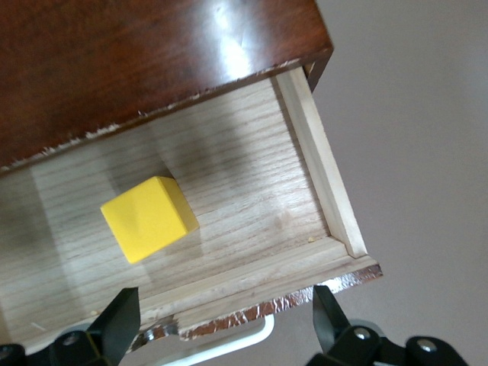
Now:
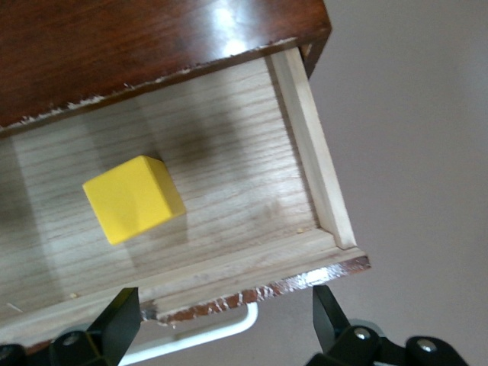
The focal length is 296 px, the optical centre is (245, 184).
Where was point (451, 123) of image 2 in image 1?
[454, 123]
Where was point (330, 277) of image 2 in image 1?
[344, 286]
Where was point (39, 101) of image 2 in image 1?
[58, 132]
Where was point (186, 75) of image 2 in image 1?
[196, 100]
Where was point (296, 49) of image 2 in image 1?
[300, 68]
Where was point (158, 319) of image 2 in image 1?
[180, 334]
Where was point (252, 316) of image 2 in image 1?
[268, 327]
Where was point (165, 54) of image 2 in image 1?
[175, 81]
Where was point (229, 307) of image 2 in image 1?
[248, 320]
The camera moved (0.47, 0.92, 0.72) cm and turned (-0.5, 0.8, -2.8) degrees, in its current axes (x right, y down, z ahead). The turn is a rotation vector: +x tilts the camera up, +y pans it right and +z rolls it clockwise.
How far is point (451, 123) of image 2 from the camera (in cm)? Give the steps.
In image 1: (454, 123)
Lens distortion: small
Corrected for the turn = (454, 123) rotated by (0.5, -0.8, 2.8) degrees = (451, 131)
Shift in y = 131 - 123 = 8 px, too small to triangulate
Estimated depth ≈ 37.0 cm
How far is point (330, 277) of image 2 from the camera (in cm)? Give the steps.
In image 1: (344, 286)
Lens distortion: small
Corrected for the turn = (344, 286) rotated by (0.5, -0.8, 2.8) degrees = (334, 287)
Shift in y = 287 - 277 = 10 px
Pixels from centre = 287 - 184 = 103 px
Depth = (focal length · move down - pixels from centre · move ahead) / shift = (296 · 0.92 - 103 · 0.72) / 10 = (272.32 - 74.16) / 10 = 198.16 / 10 = 19.8 cm
